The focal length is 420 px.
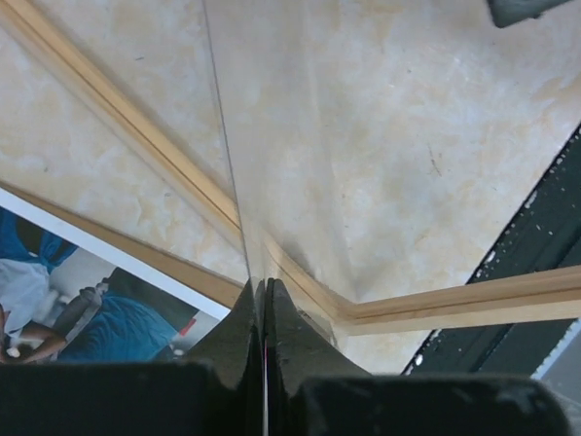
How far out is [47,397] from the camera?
3.1 centimetres

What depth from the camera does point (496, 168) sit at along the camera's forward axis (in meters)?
0.392

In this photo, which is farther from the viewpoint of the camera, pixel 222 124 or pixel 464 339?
pixel 464 339

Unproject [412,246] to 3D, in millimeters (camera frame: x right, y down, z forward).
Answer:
(115, 27, 407)

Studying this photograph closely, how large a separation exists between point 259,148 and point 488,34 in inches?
8.32

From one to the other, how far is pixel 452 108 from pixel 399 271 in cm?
15.6

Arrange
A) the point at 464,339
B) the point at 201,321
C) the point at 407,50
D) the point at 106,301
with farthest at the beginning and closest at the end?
1. the point at 464,339
2. the point at 106,301
3. the point at 407,50
4. the point at 201,321

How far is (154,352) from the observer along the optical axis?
76mm

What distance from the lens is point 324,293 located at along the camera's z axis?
1.302 ft

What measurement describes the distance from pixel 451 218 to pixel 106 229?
321 mm

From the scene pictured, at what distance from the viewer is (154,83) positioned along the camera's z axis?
0.346 m

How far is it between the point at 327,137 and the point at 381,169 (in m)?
0.057

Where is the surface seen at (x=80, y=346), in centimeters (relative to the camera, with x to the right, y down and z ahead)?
(-21.2, 13.0, 40.7)

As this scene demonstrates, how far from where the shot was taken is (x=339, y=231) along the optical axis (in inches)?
15.47

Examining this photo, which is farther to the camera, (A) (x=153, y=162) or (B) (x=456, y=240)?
(B) (x=456, y=240)

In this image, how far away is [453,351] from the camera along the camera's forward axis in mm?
439

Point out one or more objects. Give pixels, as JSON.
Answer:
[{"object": "thin clear pane", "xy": [274, 165]}]

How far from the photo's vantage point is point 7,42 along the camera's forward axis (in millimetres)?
327
